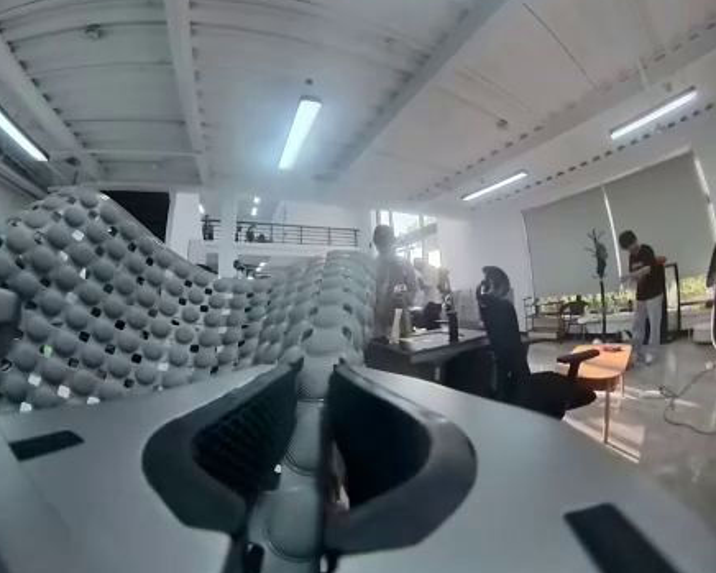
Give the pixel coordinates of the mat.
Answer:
(127, 288)

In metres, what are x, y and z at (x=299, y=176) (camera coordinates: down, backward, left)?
(-1.669, -3.453, 0.869)

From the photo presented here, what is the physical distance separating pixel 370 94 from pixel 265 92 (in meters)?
0.98

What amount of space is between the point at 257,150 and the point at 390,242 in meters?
2.07

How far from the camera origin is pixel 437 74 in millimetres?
1489

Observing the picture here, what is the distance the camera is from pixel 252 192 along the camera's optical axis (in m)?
3.32

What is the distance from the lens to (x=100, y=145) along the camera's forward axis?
171.4 cm

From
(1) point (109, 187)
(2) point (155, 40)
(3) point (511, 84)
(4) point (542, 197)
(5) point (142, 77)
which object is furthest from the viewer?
(4) point (542, 197)

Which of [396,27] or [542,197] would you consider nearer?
[396,27]

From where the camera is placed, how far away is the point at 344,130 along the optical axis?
243.5 cm

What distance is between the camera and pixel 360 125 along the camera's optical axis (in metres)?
2.37

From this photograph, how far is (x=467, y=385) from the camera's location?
177.8cm

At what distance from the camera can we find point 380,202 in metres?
4.41

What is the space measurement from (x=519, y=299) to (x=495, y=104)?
13.044ft

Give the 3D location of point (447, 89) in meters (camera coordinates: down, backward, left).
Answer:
(-1.794, -1.862, -0.914)

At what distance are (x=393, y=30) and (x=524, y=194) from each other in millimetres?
4635

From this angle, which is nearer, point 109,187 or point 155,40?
point 155,40

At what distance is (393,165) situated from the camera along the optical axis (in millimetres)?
3350
